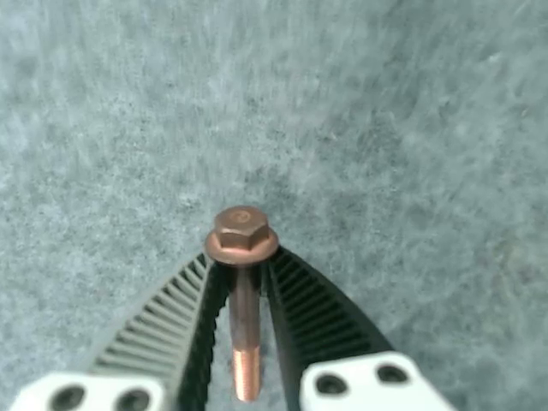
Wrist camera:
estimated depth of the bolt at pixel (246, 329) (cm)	12
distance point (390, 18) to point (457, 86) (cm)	3
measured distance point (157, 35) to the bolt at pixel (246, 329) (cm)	10
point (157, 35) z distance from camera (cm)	13
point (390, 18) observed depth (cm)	13
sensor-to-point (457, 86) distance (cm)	13
